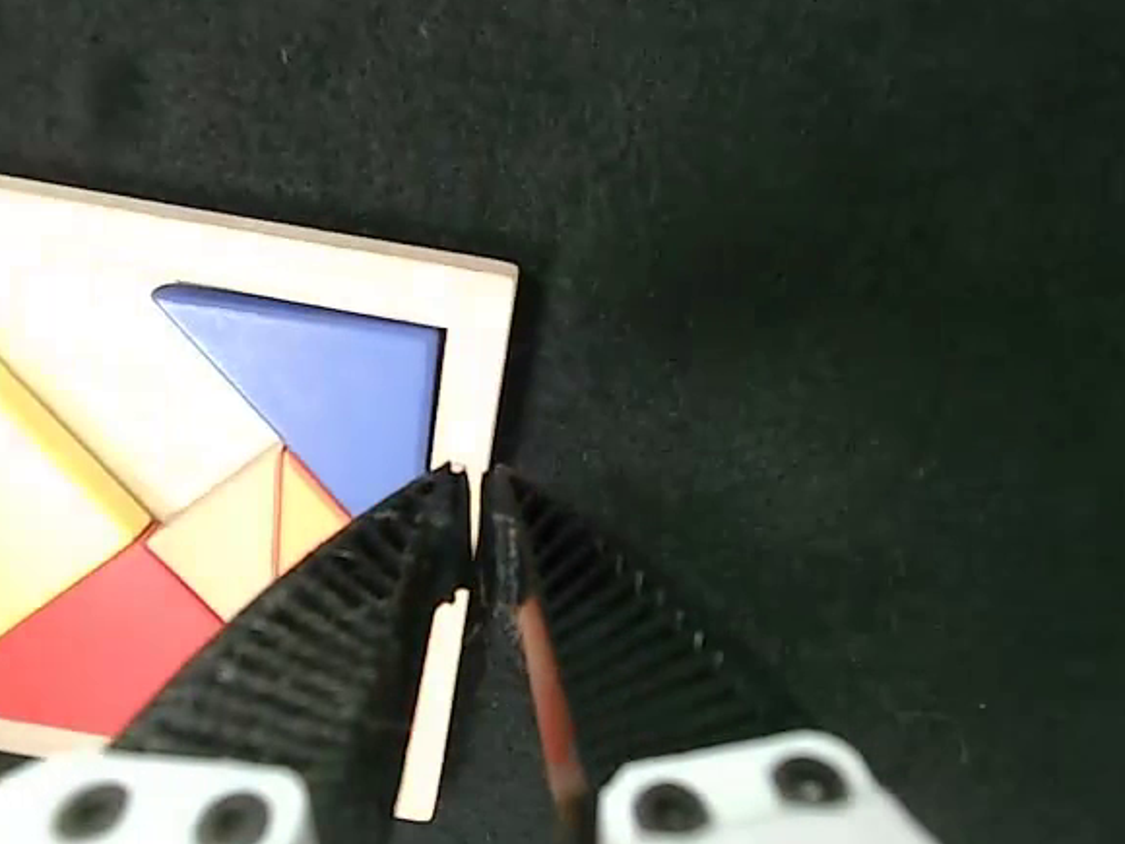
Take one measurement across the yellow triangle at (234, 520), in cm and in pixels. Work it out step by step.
Actual span ≈ 1.8 cm
Endpoints: (209, 491), (272, 564)
Apparent span = √((272 - 209)² + (564 - 491)²) = 96 px
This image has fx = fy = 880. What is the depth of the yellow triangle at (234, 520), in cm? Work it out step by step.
Depth = focal length × actual span / apparent span = 880 × 1.8 / 96 = 16.5 cm
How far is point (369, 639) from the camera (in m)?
0.10
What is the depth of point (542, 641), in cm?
10.0
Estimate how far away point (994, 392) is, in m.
0.15
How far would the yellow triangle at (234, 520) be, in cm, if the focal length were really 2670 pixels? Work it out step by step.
Depth = focal length × actual span / apparent span = 2670 × 1.8 / 96 = 50.1 cm
